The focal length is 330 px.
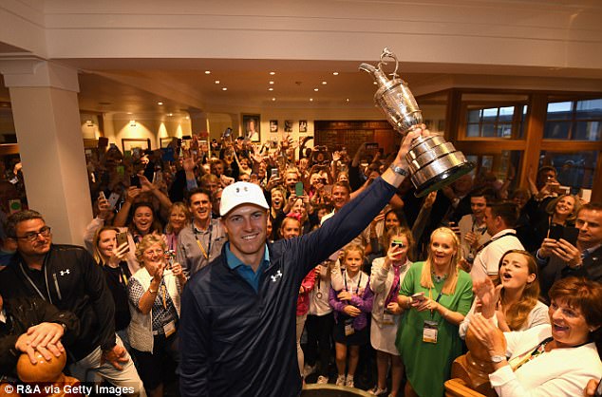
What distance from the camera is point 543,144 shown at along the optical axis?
5852 mm

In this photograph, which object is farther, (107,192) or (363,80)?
(363,80)

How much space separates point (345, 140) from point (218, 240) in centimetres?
1142

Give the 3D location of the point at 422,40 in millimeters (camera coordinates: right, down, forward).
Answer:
(1212, -1583, 3309)

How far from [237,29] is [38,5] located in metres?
1.73

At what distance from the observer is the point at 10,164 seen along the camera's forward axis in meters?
7.31

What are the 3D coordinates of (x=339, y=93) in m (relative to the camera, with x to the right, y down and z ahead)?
(1.24, -3.37, 10.62)

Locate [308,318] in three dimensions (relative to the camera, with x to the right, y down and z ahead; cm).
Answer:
(6, 107, 294)

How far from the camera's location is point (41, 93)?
3.04m

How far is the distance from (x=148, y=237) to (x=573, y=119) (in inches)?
280

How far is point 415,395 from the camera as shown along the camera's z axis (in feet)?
8.30

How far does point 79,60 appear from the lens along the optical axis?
3.10 metres

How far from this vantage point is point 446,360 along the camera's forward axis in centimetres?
225

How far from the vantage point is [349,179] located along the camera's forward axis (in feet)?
19.7

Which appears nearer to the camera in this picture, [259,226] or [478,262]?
[259,226]

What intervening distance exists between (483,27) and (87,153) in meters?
10.2

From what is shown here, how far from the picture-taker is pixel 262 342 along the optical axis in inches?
51.9

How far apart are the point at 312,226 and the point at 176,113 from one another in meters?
11.5

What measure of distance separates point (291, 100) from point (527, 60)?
955cm

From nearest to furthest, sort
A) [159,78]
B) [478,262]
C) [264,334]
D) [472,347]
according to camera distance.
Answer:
1. [264,334]
2. [472,347]
3. [478,262]
4. [159,78]

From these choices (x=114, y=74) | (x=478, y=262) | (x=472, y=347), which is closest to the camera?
(x=472, y=347)

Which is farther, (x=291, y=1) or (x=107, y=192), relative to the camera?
(x=107, y=192)

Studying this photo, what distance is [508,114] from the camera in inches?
231
